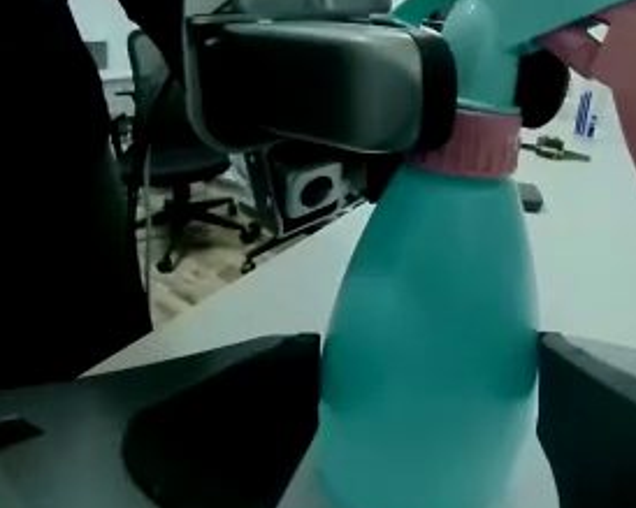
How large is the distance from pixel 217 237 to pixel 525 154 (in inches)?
68.52

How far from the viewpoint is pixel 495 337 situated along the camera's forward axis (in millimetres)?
74

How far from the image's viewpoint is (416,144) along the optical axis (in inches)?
2.53

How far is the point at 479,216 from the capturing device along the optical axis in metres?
0.07

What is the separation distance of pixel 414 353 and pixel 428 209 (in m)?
0.03

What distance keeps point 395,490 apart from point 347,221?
10.97 inches

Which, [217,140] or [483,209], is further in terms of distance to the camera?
[217,140]

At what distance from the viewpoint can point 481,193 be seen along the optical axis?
0.07 m

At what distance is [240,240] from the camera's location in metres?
1.99

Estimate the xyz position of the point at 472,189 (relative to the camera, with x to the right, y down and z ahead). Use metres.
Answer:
(0.033, -0.013, 0.070)

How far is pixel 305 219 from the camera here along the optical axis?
0.599ft

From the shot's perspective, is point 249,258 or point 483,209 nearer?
point 483,209

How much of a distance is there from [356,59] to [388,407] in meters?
0.08

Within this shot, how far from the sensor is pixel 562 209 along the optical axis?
1.176ft

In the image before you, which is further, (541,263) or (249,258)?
(249,258)

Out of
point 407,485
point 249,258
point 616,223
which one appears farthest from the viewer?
point 249,258

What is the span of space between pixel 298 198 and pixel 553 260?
0.786ft

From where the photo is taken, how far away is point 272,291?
26.3 cm

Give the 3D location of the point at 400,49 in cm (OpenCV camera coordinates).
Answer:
(1.3, -3.5, 5.3)

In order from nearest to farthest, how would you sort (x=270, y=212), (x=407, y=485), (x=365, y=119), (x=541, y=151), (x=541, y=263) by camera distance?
1. (x=365, y=119)
2. (x=407, y=485)
3. (x=270, y=212)
4. (x=541, y=263)
5. (x=541, y=151)

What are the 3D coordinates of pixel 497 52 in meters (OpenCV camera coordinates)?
(0.040, -0.046, 0.065)

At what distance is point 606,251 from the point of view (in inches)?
10.61
